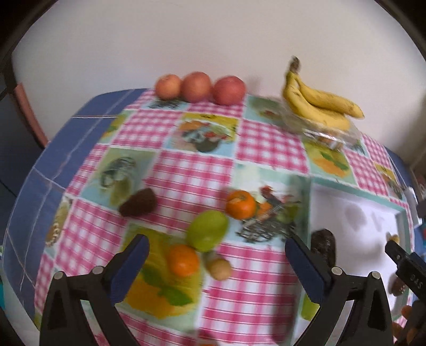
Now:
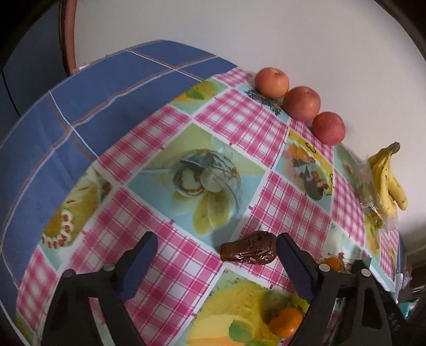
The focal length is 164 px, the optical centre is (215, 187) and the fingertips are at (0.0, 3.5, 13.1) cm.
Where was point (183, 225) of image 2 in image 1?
[105, 204]
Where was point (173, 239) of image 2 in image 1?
[101, 214]
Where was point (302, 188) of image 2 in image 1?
[193, 149]
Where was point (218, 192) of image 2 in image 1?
[123, 179]
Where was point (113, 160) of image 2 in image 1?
[72, 187]
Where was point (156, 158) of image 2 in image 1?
[92, 176]
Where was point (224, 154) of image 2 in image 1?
[126, 156]
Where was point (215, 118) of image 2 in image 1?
[123, 137]
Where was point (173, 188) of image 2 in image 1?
[100, 187]
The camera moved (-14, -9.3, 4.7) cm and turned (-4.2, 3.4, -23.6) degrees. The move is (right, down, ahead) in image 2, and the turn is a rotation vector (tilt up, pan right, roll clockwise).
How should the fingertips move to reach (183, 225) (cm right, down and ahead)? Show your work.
In image 1: (105, 204)
Lens distortion: too large to triangulate
Depth by eye ~ 14.6 cm
Right of the camera = (x - centre x) * depth / focal length = (183 - 215) * 14.6 / 164 = -2.8 cm
Down from the camera = (y - centre y) * depth / focal length = (225 - 187) * 14.6 / 164 = 3.4 cm
Offset = (right, down, depth) - fingertips = (-2.8, 3.4, 14.6) - (0.0, 3.5, 13.1) = (-2.8, -0.1, 1.5) cm
Would closing now pinch that exact spot? no
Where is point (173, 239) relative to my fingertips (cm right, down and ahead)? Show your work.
In image 1: (101, 214)
Lens distortion: too large to triangulate
Depth by eye ~ 13.7 cm
Right of the camera ~ -3.8 cm
Down from the camera ~ 4.6 cm
Offset = (right, down, depth) - fingertips = (-3.8, 4.6, 13.7) - (0.0, 3.5, 13.1) = (-3.8, 1.1, 0.6) cm
Would closing now pinch that exact spot? maybe
